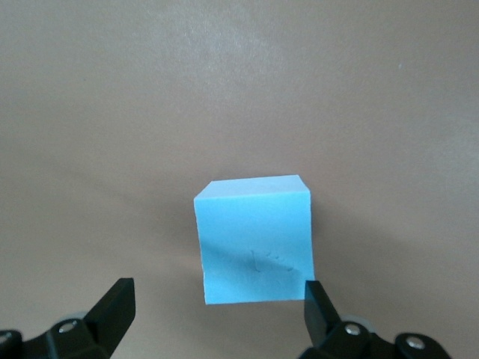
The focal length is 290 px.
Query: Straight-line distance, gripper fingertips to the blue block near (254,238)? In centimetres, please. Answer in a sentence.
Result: Measured at the fingertips, my distance to the blue block near (254,238) is 3.8 centimetres.
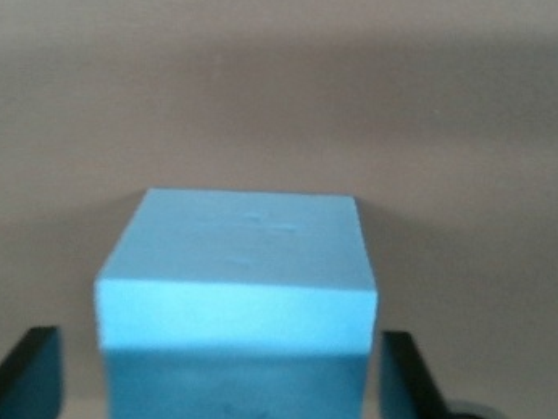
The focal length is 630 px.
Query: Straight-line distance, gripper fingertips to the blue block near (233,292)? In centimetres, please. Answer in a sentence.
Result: Measured at the fingertips, my distance to the blue block near (233,292) is 3.8 centimetres.
